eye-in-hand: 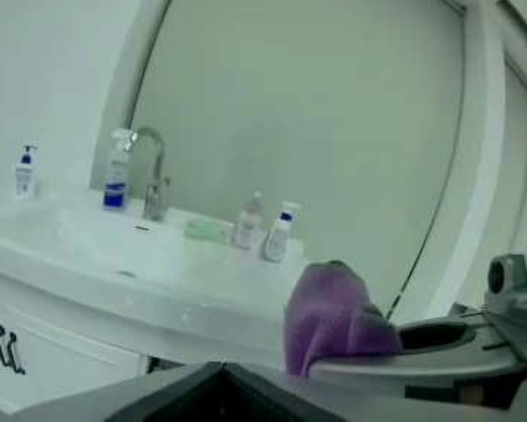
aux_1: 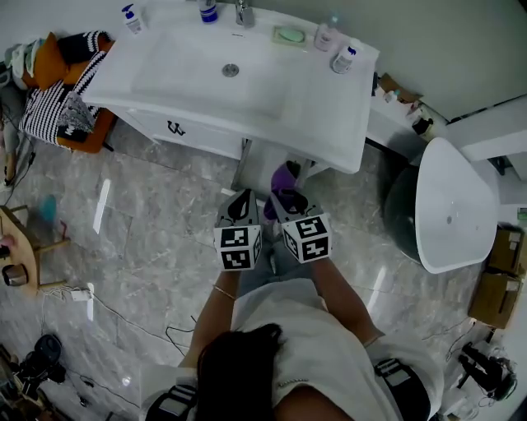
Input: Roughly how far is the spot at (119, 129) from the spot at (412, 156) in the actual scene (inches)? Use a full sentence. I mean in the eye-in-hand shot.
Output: As the crow flies, the spot at (119, 129) to the spot at (412, 156) is 48.6 in.
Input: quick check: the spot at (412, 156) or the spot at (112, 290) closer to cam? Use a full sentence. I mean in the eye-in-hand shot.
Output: Of the two, the spot at (412, 156) and the spot at (112, 290), the one nearest the camera is the spot at (112, 290).
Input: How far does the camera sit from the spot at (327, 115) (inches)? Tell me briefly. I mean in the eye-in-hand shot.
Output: The spot at (327, 115) sits 37.0 in from the camera.
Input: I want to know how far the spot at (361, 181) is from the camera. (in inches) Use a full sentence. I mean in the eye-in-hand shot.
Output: Looking through the camera, the spot at (361, 181) is about 39.5 in away.
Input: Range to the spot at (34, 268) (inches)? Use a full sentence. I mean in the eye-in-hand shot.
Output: The camera sees the spot at (34, 268) at a depth of 7.5 in.
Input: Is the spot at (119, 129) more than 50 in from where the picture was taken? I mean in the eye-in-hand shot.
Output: no
